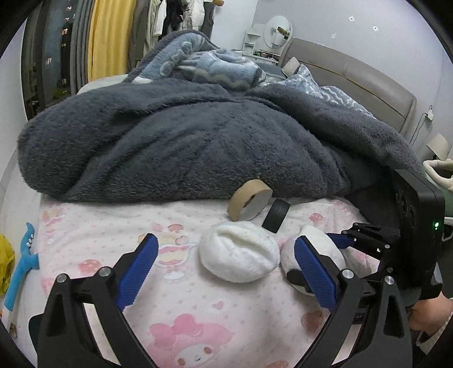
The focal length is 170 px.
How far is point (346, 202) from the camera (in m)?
0.27
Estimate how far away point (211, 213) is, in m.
0.20
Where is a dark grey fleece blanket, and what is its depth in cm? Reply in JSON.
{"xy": [184, 136], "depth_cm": 18.6}
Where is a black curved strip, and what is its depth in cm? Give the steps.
Pixel: (276, 216)
Edges: (268, 211), (284, 219)
Size in the image = √((284 − 268)² + (219 − 211)²) = 18 px
Actual size ≈ 2.1 cm
Distance from the camera = focal length × actual size / size in the image = 170 × 2.1 / 18 = 19.8 cm
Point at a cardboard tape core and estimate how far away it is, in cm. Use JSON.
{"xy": [249, 199], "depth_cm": 18.1}
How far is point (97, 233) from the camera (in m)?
0.14
